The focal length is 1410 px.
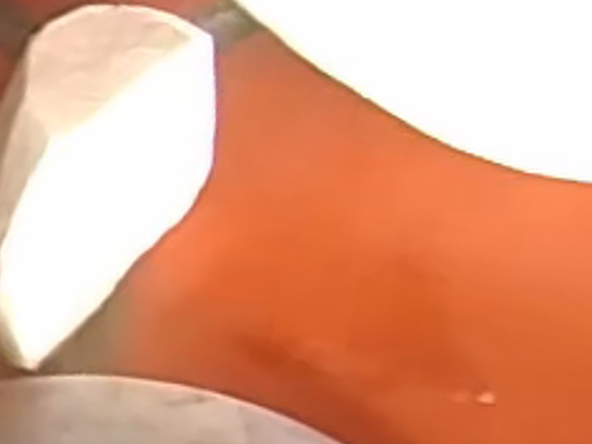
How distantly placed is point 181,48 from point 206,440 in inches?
4.64

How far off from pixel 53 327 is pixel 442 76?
14.3 centimetres

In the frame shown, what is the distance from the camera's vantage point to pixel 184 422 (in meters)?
0.43

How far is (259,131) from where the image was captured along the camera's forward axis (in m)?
0.48

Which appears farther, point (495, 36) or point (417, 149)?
point (417, 149)

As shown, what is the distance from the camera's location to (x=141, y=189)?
0.43 m

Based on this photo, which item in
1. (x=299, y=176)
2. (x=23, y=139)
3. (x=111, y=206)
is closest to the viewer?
(x=23, y=139)

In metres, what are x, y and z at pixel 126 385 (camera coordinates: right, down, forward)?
(-0.052, 0.050, 0.432)

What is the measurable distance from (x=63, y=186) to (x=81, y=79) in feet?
0.11

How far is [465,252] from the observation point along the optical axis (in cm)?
46.5

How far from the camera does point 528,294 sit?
459 mm

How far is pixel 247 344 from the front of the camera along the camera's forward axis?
0.45m

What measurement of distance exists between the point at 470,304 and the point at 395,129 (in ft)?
0.22

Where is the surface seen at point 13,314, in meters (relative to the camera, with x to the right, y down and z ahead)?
(-0.085, 0.028, 0.422)

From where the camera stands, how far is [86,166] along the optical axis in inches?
15.61

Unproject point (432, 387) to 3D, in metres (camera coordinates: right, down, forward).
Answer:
(0.042, 0.051, 0.447)

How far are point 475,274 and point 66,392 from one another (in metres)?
0.14

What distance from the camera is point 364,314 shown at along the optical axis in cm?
45.5

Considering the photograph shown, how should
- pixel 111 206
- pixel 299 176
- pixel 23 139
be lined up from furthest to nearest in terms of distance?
pixel 299 176
pixel 111 206
pixel 23 139

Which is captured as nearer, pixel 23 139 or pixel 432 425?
pixel 23 139

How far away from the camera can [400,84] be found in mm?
444
